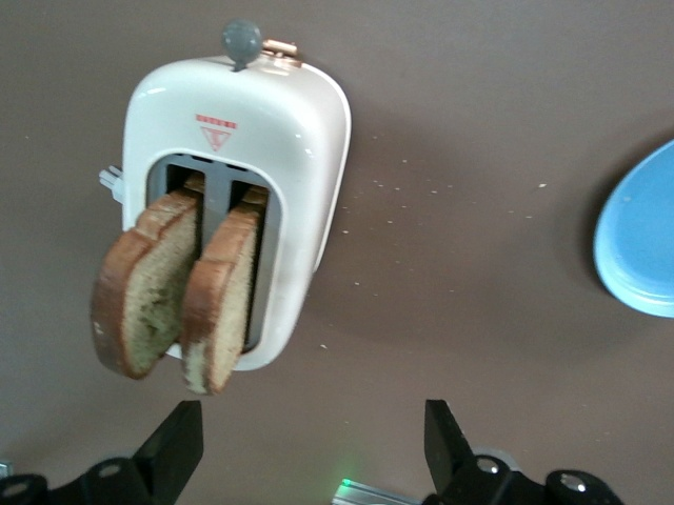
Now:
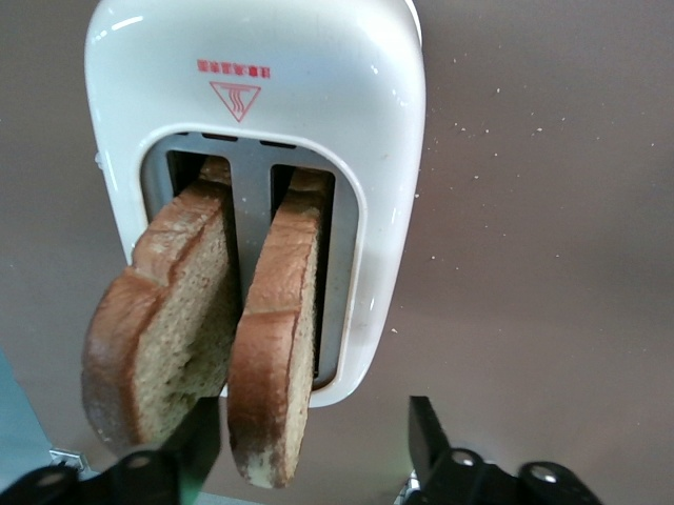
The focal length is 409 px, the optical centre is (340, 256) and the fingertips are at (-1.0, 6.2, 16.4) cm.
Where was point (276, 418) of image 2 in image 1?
[210, 318]
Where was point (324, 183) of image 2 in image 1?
[265, 198]
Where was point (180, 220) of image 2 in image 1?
[169, 206]
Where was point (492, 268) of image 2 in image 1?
[402, 297]
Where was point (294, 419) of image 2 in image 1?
[223, 342]
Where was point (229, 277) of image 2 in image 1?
[193, 255]
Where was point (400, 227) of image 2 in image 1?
[309, 228]
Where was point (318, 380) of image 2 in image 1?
[247, 346]
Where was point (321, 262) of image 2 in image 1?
[257, 250]
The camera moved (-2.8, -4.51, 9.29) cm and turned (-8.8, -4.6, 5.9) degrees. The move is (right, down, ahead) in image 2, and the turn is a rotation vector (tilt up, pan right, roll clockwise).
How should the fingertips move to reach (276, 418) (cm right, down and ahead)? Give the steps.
Same point in image 1: (210, 318)
Lens distortion: small
Corrected for the turn = (210, 318) rotated by (8.8, 4.6, -5.9) degrees = (250, 265)
Parallax in y = 265 - 418 = -153 px
Pixels from centre = 265 - 256 = 9 px
Depth = (focal length * move down - pixels from centre * move ahead) / parallax = (409 * (-4.51) - 9 * 9.29) / (-153) = (-1844.59 - 83.61) / (-153) = -1928.2 / (-153) = 12.6 cm
Right of the camera = (x - centre x) * depth / focal length = (276 - 340) * 12.6 / 409 = -2.0 cm
Down from the camera = (y - centre y) * depth / focal length = (418 - 256) * 12.6 / 409 = 5.0 cm
From the fingertips = (right, down, depth) - fingertips = (-2.0, 5.0, 12.6) - (-1.0, 6.2, 16.4) = (-1.0, -1.2, -3.8) cm
Between the fingers? maybe
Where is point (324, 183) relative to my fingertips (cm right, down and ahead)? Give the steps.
Same point in image 1: (265, 198)
Lens distortion: small
Corrected for the turn = (265, 198) rotated by (8.8, 4.6, -5.9) degrees = (288, 140)
Parallax in y = 140 - 183 = -43 px
Pixels from centre = 140 - 256 = -116 px
Depth = (focal length * move down - pixels from centre * move ahead) / parallax = (409 * (-4.51) - (-116) * 9.29) / (-43) = (-1844.59 - (-1077.64)) / (-43) = -766.95 / (-43) = 17.8 cm
Right of the camera = (x - centre x) * depth / focal length = (324 - 340) * 17.8 / 409 = -0.7 cm
Down from the camera = (y - centre y) * depth / focal length = (183 - 256) * 17.8 / 409 = -3.2 cm
From the fingertips = (right, down, depth) - fingertips = (-0.7, -3.2, 17.8) - (-1.0, 6.2, 16.4) = (0.3, -9.4, 1.4) cm
Between the fingers? no
